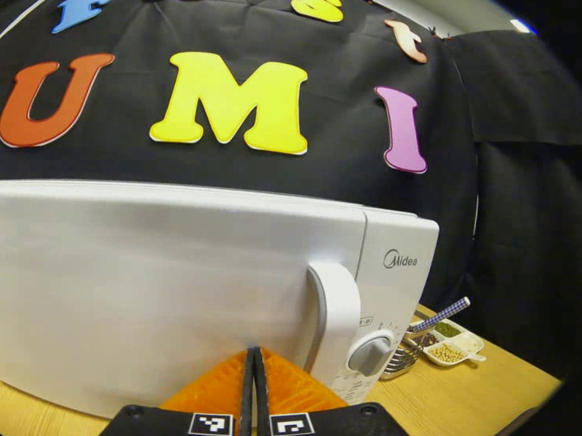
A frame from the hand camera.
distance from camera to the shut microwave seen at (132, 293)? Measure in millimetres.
The camera is 97 mm from the shut microwave seen at (132, 293).
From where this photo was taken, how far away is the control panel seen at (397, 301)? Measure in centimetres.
That's 14.8 cm.
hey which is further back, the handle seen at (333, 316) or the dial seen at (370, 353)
It's the dial.
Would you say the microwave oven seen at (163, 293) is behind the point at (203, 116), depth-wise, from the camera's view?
nope
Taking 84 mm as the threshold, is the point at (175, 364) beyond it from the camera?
yep
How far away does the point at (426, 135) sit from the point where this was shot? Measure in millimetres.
The camera is 642 mm from the point at (426, 135).
